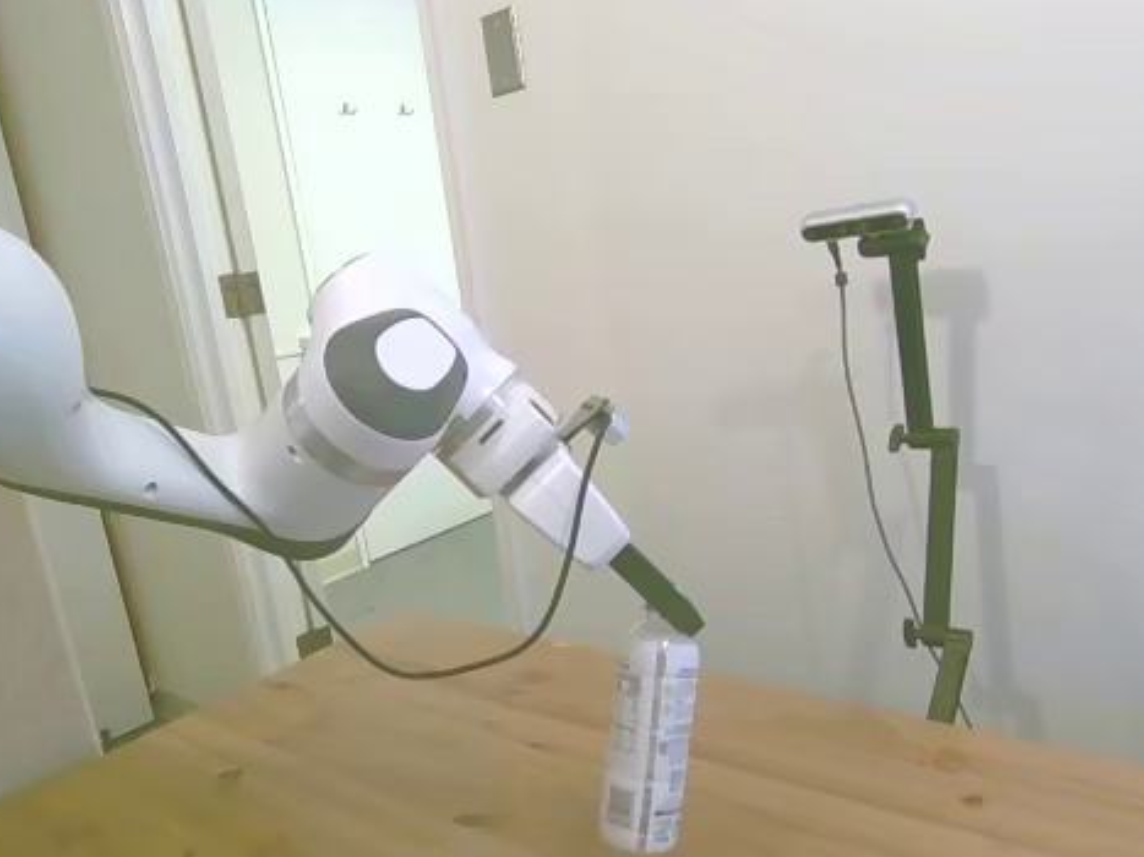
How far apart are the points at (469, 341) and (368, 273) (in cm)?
8.0
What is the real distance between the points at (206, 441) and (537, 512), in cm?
21.8
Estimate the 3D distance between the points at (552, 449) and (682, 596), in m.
0.161
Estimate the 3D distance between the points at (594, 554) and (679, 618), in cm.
12.2
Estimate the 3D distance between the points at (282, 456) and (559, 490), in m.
0.174
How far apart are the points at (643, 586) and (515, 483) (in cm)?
13.5
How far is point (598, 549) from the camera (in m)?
0.615
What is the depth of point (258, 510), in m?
0.620
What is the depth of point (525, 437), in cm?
61.4
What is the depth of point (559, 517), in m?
0.611
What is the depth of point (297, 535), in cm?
63.3
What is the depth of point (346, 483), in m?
0.599
